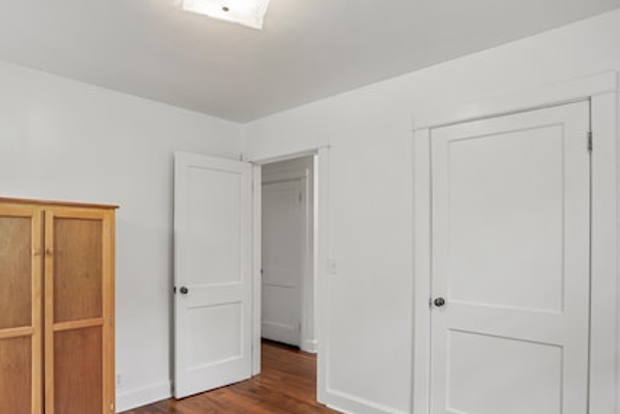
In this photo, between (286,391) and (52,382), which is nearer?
(52,382)

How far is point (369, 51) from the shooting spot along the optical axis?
2659 mm

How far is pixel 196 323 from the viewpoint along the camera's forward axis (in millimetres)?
3357

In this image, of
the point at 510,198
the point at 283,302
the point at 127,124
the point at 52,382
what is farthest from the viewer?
the point at 283,302

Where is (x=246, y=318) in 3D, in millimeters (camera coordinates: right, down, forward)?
(-615, 1069, 3754)

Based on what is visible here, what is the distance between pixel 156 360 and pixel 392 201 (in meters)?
2.26

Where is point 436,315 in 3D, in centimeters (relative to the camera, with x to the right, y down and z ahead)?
(81, 72, 276)

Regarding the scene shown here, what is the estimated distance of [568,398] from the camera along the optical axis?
2.31 meters

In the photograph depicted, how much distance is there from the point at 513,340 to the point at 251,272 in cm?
221

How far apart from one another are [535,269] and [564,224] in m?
0.28

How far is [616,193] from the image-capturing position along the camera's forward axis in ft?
7.45

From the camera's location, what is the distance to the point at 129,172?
3140mm

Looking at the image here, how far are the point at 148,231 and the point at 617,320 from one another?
9.95 feet

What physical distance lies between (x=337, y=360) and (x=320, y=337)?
224 mm

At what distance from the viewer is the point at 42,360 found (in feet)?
6.75

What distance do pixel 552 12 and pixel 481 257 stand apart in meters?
1.33

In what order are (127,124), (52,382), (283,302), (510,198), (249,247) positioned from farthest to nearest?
1. (283,302)
2. (249,247)
3. (127,124)
4. (510,198)
5. (52,382)

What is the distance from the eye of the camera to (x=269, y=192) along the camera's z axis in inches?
217

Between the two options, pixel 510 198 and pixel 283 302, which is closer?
pixel 510 198

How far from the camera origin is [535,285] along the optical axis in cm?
246

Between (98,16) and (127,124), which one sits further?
(127,124)

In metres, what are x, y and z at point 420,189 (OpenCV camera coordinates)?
(0.71, -0.10, 2.86)

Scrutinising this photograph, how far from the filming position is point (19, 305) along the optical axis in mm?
2012
